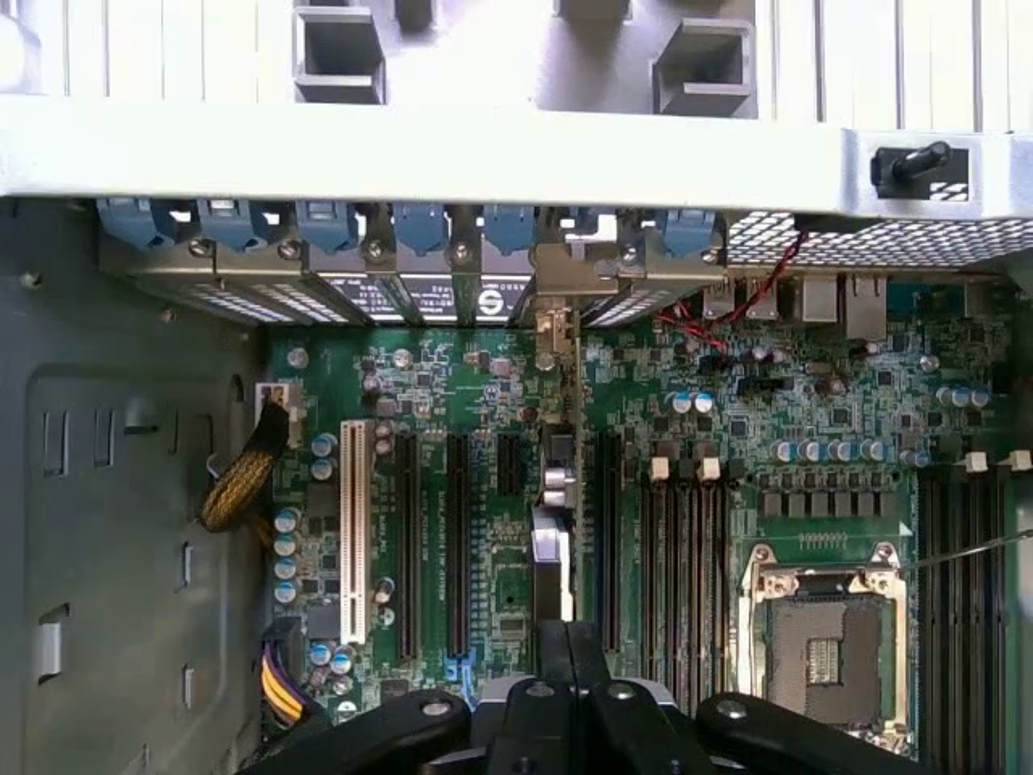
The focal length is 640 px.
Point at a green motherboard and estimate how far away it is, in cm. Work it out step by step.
Location: (744, 485)
Edge pixels: (284, 526), (922, 518)
Size in the image = √((922 - 284)² + (526 - 518)²) = 638 px
Actual size ≈ 27.1 cm
Depth = focal length × actual size / size in the image = 640 × 27.1 / 638 = 27.2 cm
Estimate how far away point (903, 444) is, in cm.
27.6
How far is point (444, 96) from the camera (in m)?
0.279
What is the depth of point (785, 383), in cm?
26.4
